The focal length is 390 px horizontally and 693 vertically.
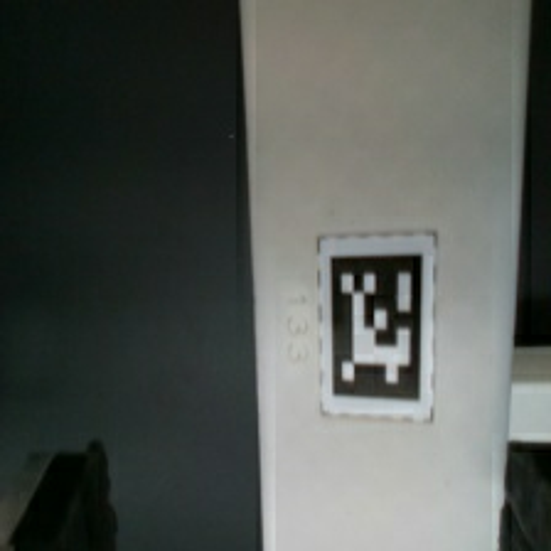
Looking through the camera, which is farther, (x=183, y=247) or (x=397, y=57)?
(x=183, y=247)

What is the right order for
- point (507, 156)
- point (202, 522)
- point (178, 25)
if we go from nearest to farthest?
1. point (507, 156)
2. point (178, 25)
3. point (202, 522)

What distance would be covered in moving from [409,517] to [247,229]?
0.20 meters

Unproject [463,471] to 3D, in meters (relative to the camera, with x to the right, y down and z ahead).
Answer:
(0.041, 0.025, 0.087)

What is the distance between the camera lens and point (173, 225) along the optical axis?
0.920 ft

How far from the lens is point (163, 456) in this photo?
313 millimetres

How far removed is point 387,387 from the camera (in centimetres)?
8.7

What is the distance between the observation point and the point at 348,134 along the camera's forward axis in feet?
0.26

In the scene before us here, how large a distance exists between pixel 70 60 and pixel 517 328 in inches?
12.50

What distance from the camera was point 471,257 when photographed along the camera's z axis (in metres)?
0.08

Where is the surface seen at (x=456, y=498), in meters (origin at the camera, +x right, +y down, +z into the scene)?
(0.040, 0.029, 0.088)

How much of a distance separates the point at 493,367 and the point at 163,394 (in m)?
0.26

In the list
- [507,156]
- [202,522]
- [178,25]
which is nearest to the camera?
[507,156]

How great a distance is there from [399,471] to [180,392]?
237mm

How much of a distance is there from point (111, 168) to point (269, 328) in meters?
0.23

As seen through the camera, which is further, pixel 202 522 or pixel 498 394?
pixel 202 522

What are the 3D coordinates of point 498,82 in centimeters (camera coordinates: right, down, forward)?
(4.2, -2.0, 7.5)

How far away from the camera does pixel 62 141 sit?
0.949ft

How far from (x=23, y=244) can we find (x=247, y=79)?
30.0cm

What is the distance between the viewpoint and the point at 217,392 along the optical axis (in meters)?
0.29

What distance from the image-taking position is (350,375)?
89 mm

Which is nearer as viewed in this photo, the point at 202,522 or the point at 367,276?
the point at 367,276

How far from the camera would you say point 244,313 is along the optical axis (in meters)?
0.28
